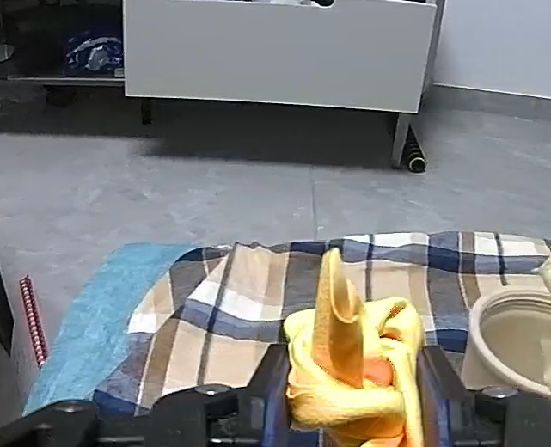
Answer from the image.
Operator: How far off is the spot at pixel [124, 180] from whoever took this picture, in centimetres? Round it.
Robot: 134 centimetres
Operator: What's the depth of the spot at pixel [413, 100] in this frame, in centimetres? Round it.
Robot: 125 centimetres
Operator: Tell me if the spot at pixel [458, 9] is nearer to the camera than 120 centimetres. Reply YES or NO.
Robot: NO
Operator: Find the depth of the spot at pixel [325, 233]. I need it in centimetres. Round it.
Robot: 123 centimetres
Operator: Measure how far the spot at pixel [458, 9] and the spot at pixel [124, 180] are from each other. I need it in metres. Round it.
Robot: 0.97 metres
